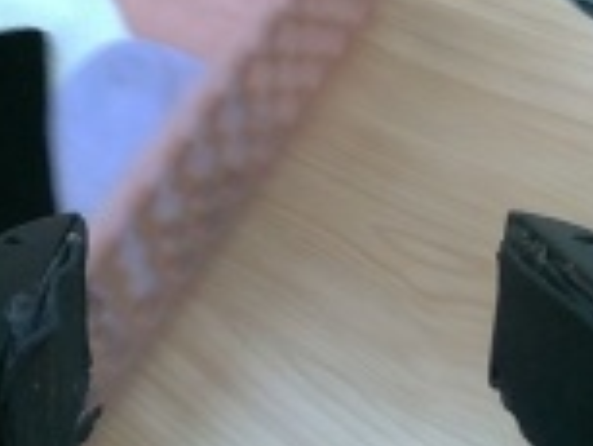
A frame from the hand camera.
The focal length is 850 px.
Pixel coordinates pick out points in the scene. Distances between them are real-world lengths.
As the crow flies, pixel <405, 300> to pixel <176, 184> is 0.08 metres.
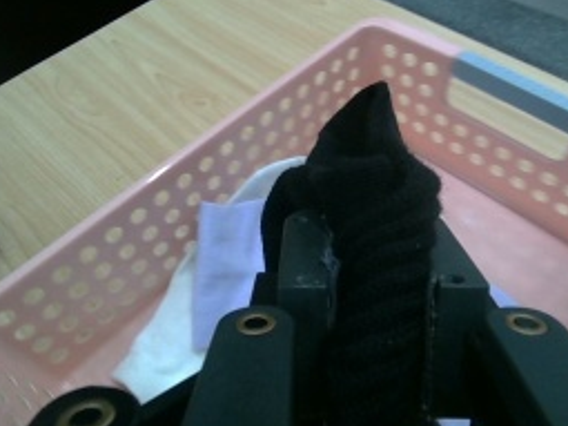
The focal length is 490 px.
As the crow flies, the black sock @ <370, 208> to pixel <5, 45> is 1.18 metres.
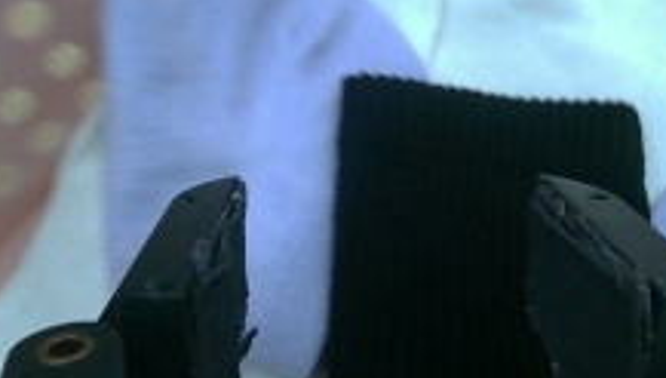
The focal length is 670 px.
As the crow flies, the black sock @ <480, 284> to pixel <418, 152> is 0.03 metres.
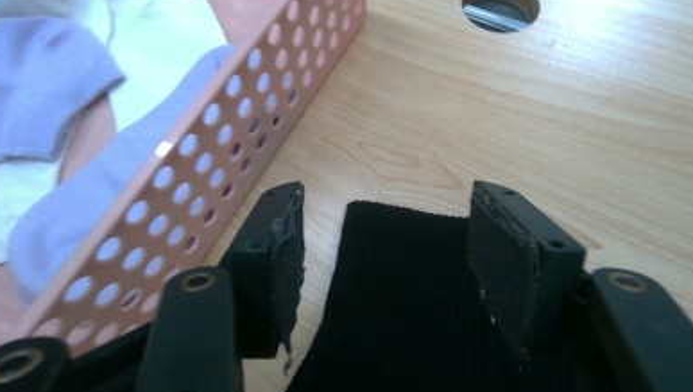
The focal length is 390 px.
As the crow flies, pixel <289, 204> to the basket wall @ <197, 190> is 0.09 metres.
